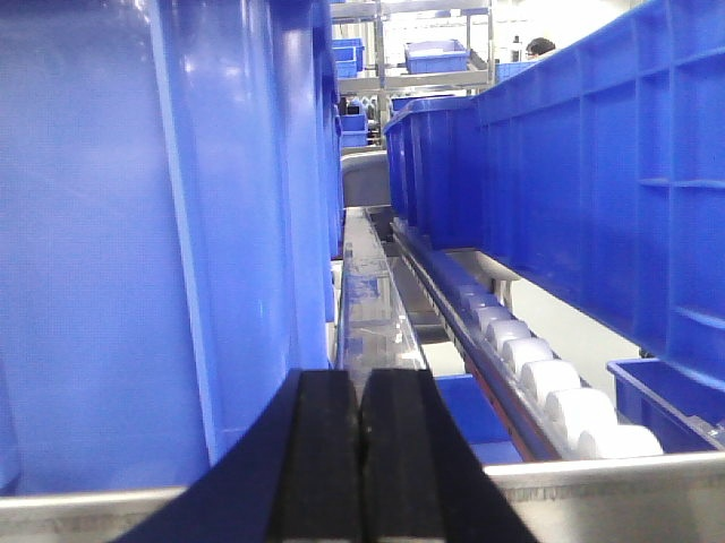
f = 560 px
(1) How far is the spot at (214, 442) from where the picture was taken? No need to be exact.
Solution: Around 20 cm.
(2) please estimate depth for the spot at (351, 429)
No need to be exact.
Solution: Around 9 cm.
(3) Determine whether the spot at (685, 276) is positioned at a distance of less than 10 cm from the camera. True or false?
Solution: False.
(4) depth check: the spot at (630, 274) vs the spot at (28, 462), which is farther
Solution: The spot at (630, 274).
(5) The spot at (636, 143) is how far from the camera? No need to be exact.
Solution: Around 28 cm.
